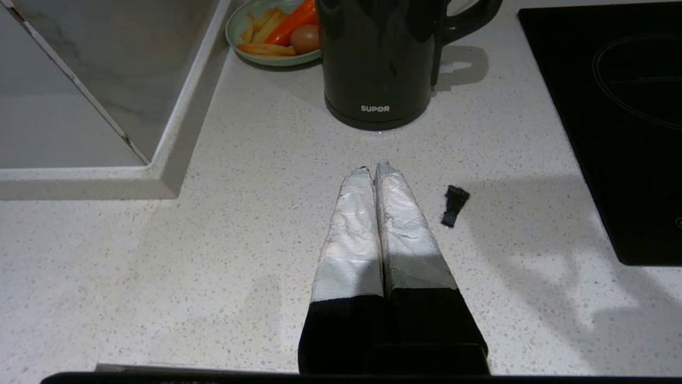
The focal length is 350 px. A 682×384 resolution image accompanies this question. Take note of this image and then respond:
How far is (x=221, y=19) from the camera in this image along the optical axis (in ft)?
1.821

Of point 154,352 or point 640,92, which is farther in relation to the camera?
point 640,92

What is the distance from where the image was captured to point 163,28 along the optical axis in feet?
1.363

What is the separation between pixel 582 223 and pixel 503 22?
0.350 m

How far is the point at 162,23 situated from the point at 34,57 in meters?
0.179

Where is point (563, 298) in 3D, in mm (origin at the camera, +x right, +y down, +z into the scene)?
(201, 92, 313)

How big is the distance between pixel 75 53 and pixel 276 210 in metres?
0.222

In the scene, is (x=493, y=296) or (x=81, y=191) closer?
(x=493, y=296)

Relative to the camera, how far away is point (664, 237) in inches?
13.01

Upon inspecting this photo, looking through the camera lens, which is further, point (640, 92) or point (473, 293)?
point (640, 92)

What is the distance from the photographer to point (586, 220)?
352 mm

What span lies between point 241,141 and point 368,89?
0.176 m

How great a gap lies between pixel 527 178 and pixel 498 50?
0.752 ft

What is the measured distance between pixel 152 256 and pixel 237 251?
0.090 meters

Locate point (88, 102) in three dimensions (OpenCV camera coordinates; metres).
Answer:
(-0.223, -0.084, 0.302)

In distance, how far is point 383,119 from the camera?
1.369 feet

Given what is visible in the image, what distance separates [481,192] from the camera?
37.6 centimetres

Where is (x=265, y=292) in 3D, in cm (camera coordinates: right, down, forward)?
(-7.4, 9.0, 33.2)

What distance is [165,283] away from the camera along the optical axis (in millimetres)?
342

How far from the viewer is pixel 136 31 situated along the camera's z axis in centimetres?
36.4

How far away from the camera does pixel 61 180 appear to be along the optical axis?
38.0cm
